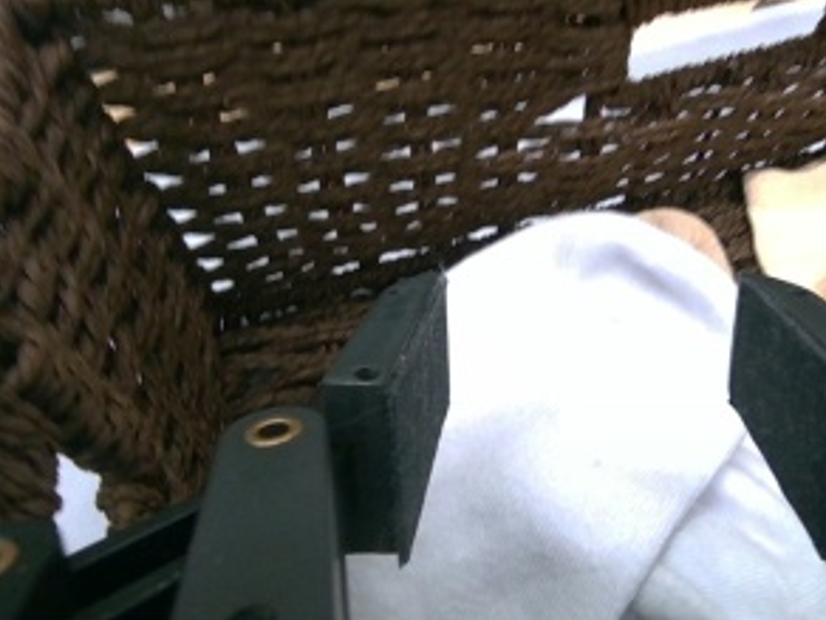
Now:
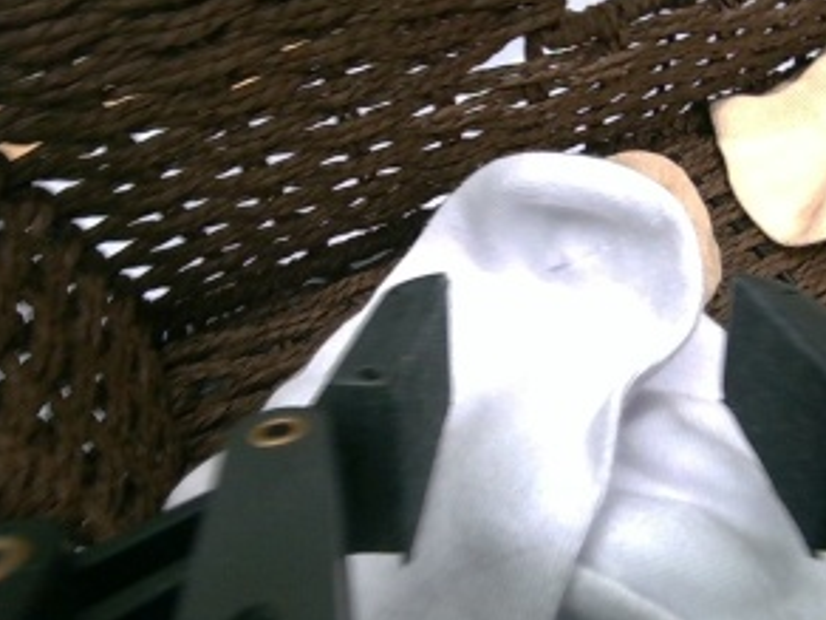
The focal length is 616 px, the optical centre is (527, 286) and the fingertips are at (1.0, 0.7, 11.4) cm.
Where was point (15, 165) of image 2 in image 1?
[136, 160]
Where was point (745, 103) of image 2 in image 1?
[776, 177]
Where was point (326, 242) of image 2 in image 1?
[378, 257]
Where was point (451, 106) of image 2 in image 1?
[513, 150]
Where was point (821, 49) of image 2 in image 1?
out of view
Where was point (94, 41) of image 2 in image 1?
[225, 64]
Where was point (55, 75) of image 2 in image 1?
[187, 89]
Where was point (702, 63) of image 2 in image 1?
[741, 137]
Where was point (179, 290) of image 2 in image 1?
[242, 284]
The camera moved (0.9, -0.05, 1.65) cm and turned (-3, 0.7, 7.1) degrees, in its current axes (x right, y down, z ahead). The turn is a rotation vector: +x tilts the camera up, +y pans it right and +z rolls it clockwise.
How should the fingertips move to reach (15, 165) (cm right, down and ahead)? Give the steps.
Match in image 1: (136, 160)
Lens distortion: small
Corrected for the turn = (136, 160) rotated by (3, -0.7, -7.1) degrees = (106, 176)
Disparity in x = 106 − 15 = 91 px
Pixels from centre = 106 − 527 = -421 px
Depth = (focal length × move right − pixels from centre × move ahead) ÷ disparity = (616 × 0.9 − (-421) × 1.65) ÷ 91 = (554.4 − (-694.65)) ÷ 91 = 1249.05 ÷ 91 = 13.7 cm
Right of the camera = (x − centre x) × depth ÷ focal length = (15 − 527) × 13.7 ÷ 616 = -11.4 cm
Down from the camera = (y − centre y) × depth ÷ focal length = (165 − 286) × 13.7 ÷ 616 = -2.7 cm
From the fingertips = (right, down, depth) − fingertips = (-11.4, -2.7, 13.7) − (1.0, 0.7, 11.4) = (-12.4, -3.4, 2.3) cm
Is that point where the fingertips would close? no
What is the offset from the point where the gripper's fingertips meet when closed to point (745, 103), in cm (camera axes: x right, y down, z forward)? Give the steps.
Match in image 1: (776, 177)
Lens distortion: small
Corrected for the turn = (776, 177) rotated by (3, -0.7, -7.1) degrees = (753, 114)
Disparity in y = 114 − 103 = 11 px
Pixels from centre = 114 − 286 = -172 px
Depth = (focal length × move down − pixels from centre × move ahead) ÷ disparity = (616 × (-0.05) − (-172) × 1.65) ÷ 11 = (-30.8 − (-283.8)) ÷ 11 = 253 ÷ 11 = 23.0 cm
Right of the camera = (x − centre x) × depth ÷ focal length = (745 − 527) × 23.0 ÷ 616 = 8.1 cm
Down from the camera = (y − centre y) × depth ÷ focal length = (103 − 286) × 23.0 ÷ 616 = -6.8 cm
From the fingertips = (right, down, depth) − fingertips = (8.1, -6.8, 23.0) − (1.0, 0.7, 11.4) = (7.1, -7.5, 11.6) cm
Is that point where the fingertips would close? no
